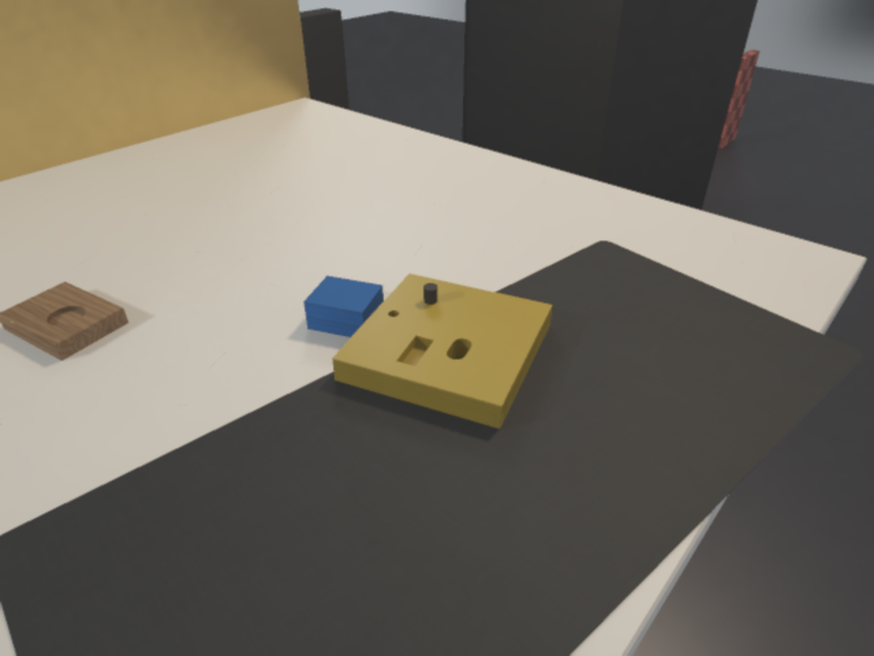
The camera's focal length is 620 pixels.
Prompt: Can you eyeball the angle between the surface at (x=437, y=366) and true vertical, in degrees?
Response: 90°.

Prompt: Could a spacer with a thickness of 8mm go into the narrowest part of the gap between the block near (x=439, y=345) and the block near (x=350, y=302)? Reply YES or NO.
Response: NO.

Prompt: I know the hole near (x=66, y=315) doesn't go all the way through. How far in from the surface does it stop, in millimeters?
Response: 5mm.

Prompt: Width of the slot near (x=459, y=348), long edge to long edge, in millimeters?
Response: 16mm.

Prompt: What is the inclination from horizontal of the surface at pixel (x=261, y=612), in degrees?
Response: 0°.

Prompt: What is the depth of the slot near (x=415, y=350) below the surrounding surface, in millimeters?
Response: 9mm.

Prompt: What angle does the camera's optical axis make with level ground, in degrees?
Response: 36°.

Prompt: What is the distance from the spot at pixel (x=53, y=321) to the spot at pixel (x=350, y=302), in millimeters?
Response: 268mm.

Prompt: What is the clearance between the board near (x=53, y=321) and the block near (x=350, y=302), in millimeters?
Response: 168mm.

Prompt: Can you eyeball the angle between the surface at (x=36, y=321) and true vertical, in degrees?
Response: 90°.

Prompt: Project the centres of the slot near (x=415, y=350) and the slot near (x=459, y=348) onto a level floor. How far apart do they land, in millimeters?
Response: 35mm.

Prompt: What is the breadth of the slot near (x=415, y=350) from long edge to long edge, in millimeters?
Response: 17mm.

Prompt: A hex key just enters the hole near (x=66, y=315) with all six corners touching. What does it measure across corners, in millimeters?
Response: 31mm.

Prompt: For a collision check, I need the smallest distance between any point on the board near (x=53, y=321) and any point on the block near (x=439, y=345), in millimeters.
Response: 219mm.

